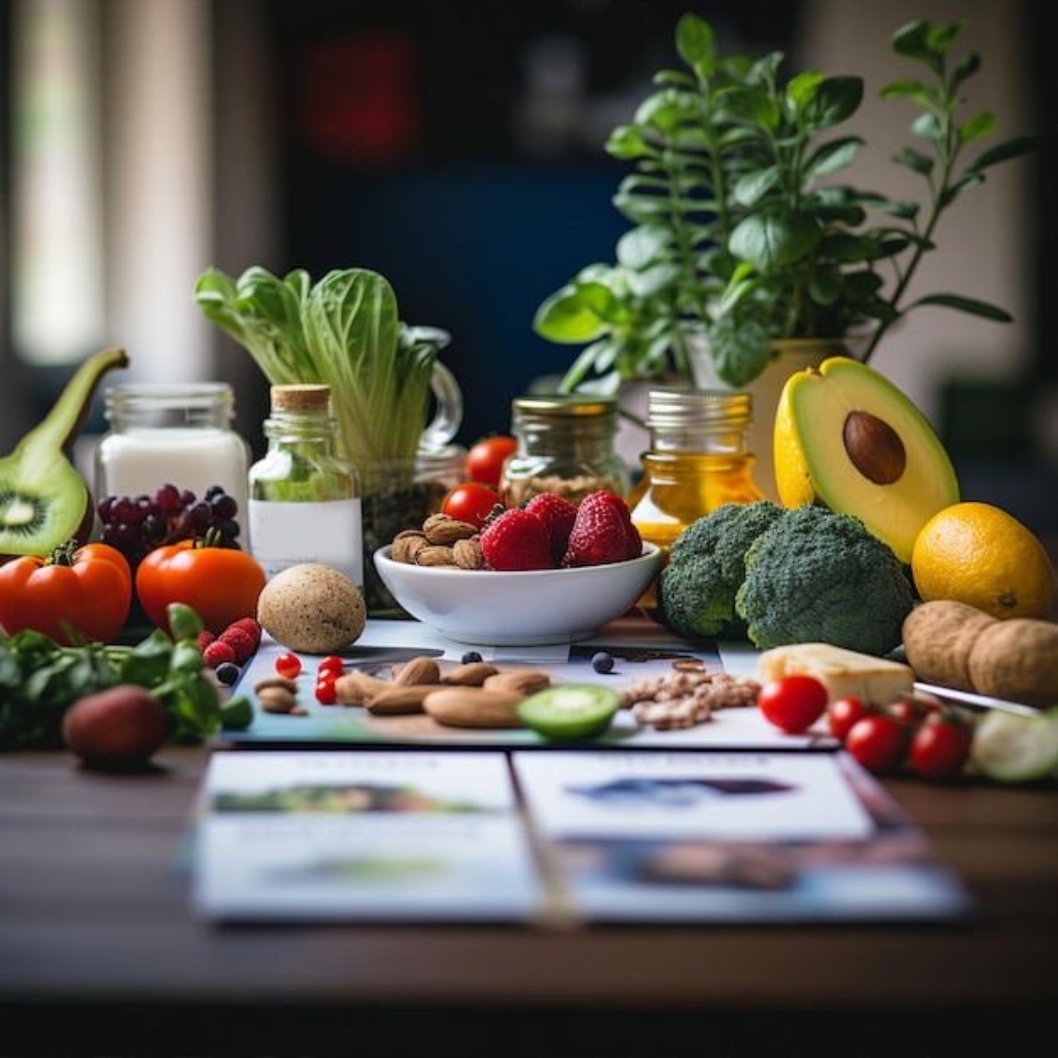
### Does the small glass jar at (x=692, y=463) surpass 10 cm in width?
No.

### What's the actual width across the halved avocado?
Approx. 7.7 cm.

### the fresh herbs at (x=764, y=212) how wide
Approx. 29.7 cm.

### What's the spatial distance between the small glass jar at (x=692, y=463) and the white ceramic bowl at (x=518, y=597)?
Approx. 15.1 cm.

